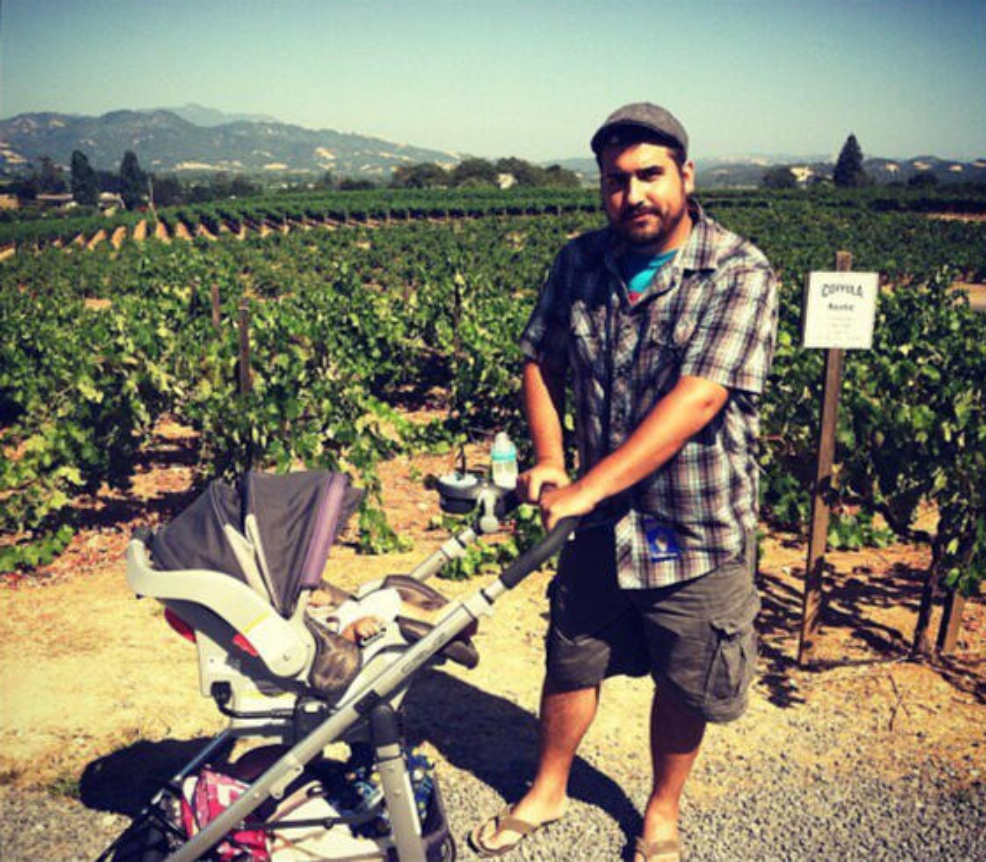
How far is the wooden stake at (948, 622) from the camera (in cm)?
409.0
